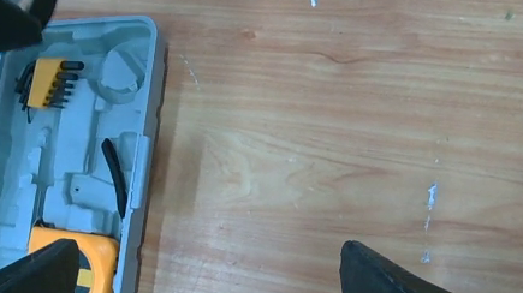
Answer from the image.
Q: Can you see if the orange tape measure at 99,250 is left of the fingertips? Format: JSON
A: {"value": true}
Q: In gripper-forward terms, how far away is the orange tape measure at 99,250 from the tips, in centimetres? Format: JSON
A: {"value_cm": 6.7}
